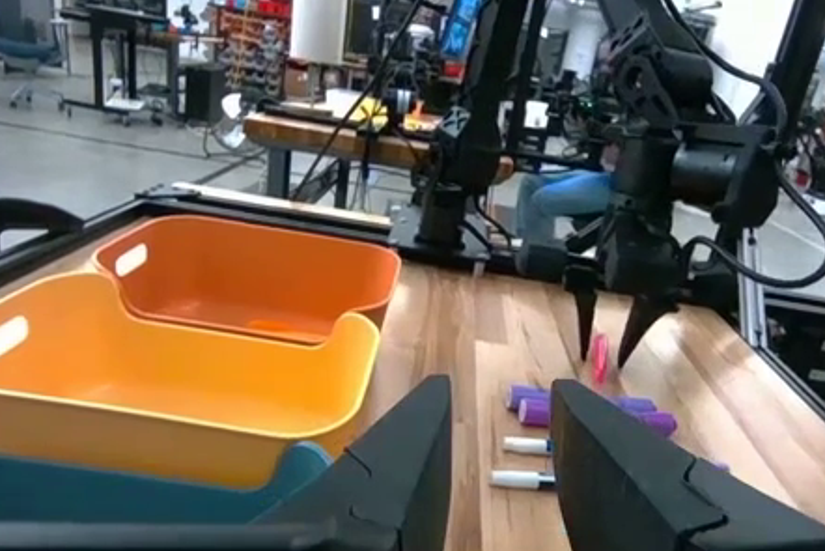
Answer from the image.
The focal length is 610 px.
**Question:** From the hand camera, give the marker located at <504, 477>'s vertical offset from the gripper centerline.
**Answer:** 18.9 centimeters down

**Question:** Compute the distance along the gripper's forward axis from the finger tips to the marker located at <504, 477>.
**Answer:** 24.0 centimeters

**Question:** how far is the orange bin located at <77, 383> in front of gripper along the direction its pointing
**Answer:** 25.8 centimeters

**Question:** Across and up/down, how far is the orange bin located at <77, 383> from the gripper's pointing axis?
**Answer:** 26.4 centimeters left; 13.1 centimeters down

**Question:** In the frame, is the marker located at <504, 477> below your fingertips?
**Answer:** yes

